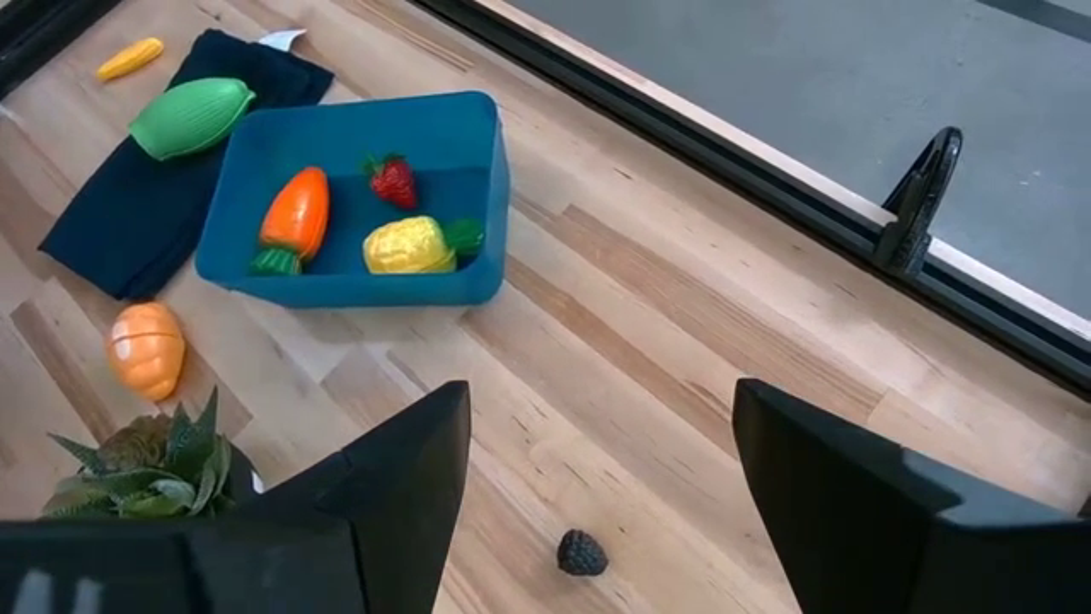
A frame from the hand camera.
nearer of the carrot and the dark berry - The dark berry.
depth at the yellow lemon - 13 inches.
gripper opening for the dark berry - 1 inch.
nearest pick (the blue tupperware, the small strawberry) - The blue tupperware.
